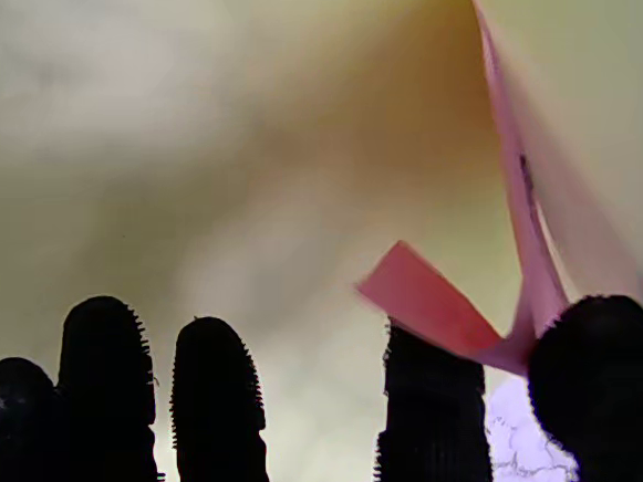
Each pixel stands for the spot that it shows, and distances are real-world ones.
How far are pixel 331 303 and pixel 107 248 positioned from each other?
81 millimetres

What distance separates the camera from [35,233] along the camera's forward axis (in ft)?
0.447

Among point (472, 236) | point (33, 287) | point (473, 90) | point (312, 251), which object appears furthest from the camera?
point (472, 236)

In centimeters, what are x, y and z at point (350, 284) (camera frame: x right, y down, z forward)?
(0.9, 1.5, 20.7)

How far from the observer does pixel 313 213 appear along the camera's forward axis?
187 millimetres

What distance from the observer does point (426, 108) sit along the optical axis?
20.4 cm

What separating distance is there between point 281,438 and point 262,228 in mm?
80

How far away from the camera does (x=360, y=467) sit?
0.241m

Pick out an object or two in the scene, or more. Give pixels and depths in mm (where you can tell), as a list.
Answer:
- pink receipt (459, 316)
- yellow sleeve (128, 106): 142 mm

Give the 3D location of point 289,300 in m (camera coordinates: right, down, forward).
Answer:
(-0.011, 0.019, 0.192)

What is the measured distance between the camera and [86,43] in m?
0.133

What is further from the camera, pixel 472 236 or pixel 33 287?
pixel 472 236

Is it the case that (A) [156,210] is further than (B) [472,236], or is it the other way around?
(B) [472,236]

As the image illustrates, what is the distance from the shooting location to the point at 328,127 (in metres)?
0.182

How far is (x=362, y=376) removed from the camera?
225 millimetres

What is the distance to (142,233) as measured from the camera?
0.153 metres

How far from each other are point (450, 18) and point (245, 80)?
77 millimetres
